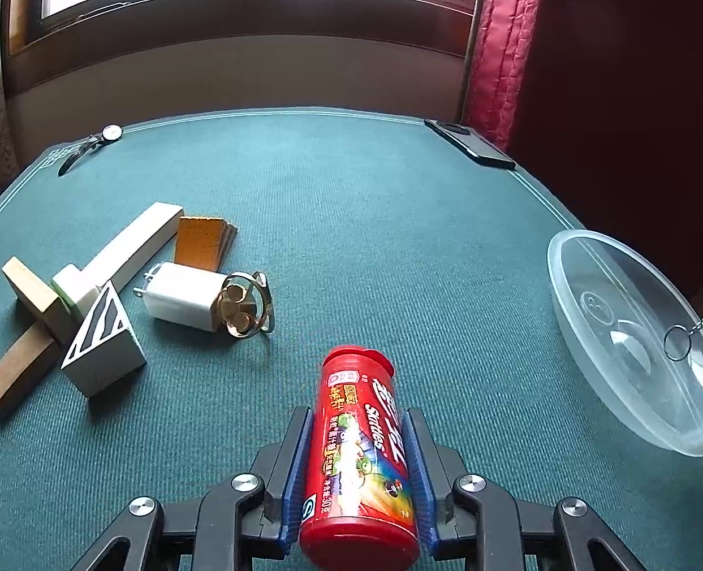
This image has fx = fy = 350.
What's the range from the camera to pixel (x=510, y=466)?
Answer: ~14.3 centimetres.
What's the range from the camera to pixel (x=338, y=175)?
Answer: ~32.7 centimetres.
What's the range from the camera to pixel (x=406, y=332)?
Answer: ~19.7 centimetres.
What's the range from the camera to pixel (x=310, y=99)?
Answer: ~63.5 centimetres.
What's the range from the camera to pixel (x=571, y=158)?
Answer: ~52.0 centimetres.
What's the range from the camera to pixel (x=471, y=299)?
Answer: ~22.6 centimetres.
